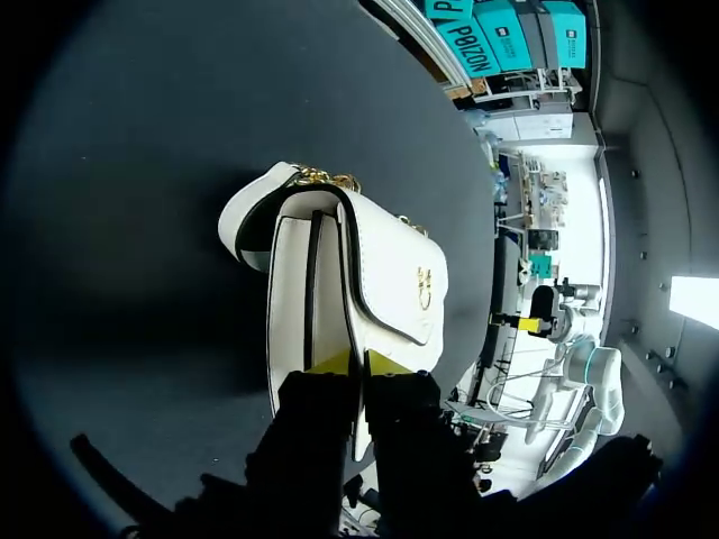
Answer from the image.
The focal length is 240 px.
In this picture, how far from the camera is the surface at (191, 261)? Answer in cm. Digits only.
11.5

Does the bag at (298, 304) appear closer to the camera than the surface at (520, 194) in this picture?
Yes.

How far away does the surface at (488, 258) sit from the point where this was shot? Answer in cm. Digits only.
65.3

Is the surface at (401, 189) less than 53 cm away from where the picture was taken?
Yes.

